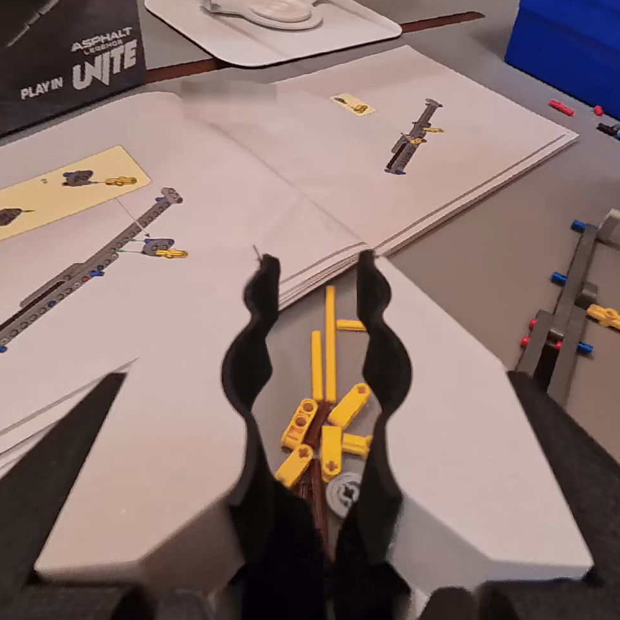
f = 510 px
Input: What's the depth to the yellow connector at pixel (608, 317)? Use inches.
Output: I'd say 11.0 inches.
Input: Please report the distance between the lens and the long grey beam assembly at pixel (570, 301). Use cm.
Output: 28.4 centimetres from the camera.
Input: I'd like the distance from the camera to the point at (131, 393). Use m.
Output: 0.091 metres.
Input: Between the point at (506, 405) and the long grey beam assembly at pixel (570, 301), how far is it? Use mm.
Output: The distance is about 228 millimetres.
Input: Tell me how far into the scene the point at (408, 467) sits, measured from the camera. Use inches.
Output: Roughly 3.0 inches.
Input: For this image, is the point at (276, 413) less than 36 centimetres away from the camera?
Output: Yes
